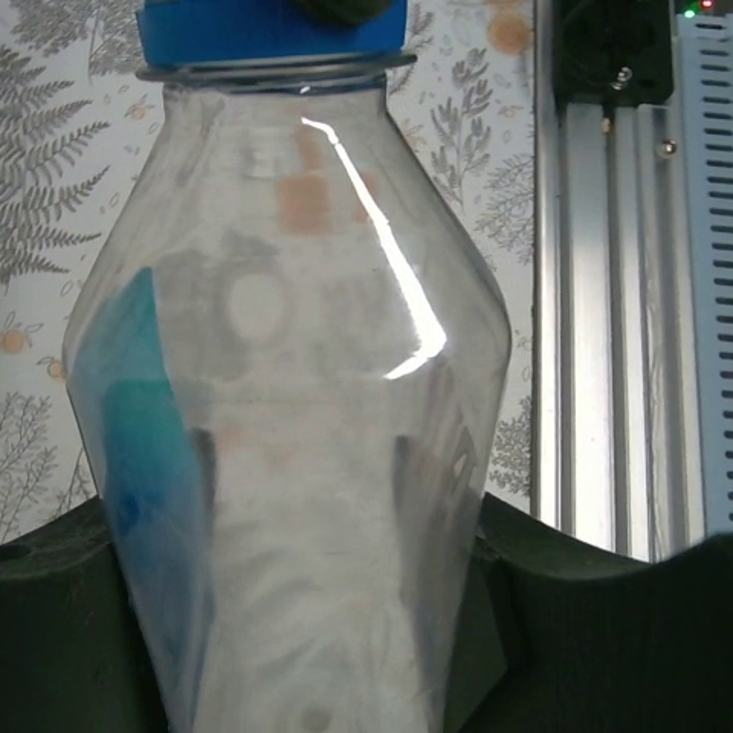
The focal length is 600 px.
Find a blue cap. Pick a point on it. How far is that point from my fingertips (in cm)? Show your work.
Where the fingertips would meet: at (303, 443), depth ~ 14.9 cm
Blue cap: at (184, 31), depth ~ 5.8 cm
Ahead = object depth - fingertip depth = 5.8 - 14.9 = -9.1 cm
Right of the fingertips ~ -1.2 cm
Down from the fingertips ~ -5.1 cm
Total distance = sqrt(ahead**2 + right**2 + down**2) = sqrt((-9.1)**2 + (-1.2)**2 + (-5.1)**2) = 10.5 cm
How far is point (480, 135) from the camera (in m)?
0.36
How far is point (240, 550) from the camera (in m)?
0.07
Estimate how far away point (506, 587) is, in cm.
6.2
